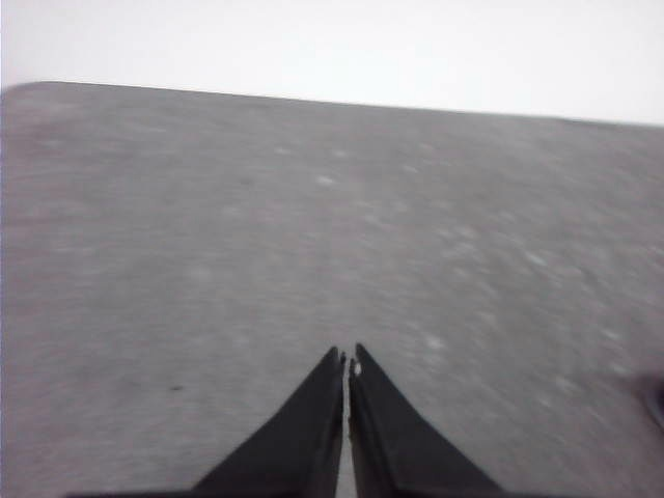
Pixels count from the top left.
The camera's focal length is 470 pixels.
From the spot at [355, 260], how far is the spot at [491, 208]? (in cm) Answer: 17.3cm
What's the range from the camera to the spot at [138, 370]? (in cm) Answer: 26.0cm
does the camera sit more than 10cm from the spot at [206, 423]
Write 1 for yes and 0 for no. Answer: 1
